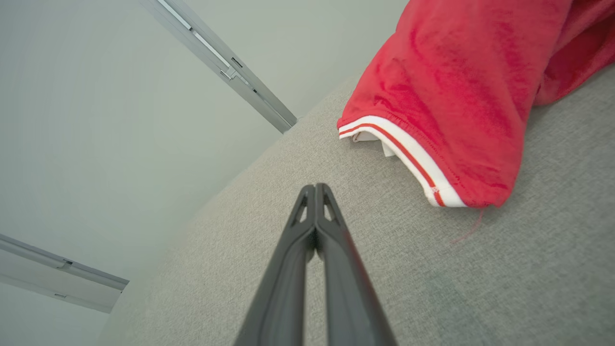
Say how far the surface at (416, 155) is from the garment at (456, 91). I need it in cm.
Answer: 4.9 centimetres
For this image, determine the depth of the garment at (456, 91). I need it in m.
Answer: 0.154 metres
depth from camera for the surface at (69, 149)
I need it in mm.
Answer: 614 millimetres
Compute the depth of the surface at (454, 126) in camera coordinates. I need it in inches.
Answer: 6.0 inches
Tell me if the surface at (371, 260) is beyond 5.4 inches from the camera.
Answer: Yes
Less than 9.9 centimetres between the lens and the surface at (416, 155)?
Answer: No
